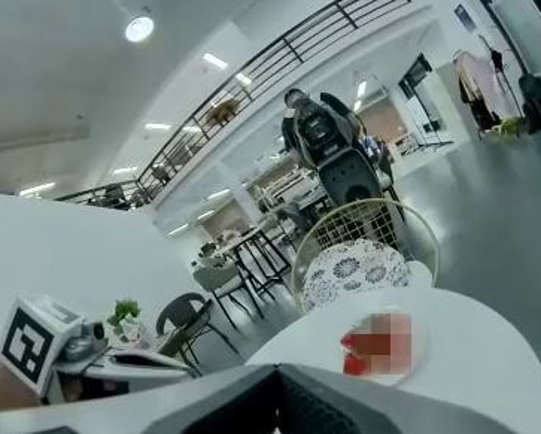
### Give me the direct distance from the plate at (418, 358) to the point at (228, 282). Give it in feet. Number only.
7.4

### Measure how far the point at (347, 412) and the point at (97, 248) are from each other. Give it in feet. Number only.
11.6

### What is the Euclidean distance between the point at (230, 363) and the point at (131, 217)? Give it in feet. Number only.
10.3

### is the plate at (418, 358) behind the point at (215, 69) depth-wise
(yes/no)
no

### Tell me how far into the scene the point at (97, 248) sits, measured from the camera. Give it in feet. Number only.
8.7

### What's the camera depth reading for the point at (480, 225)? Give it in feet. Number only.
4.6

### Estimate how far the point at (215, 69) lies from the point at (480, 225) in the physical scene. Give it in feet. Number only.
17.6

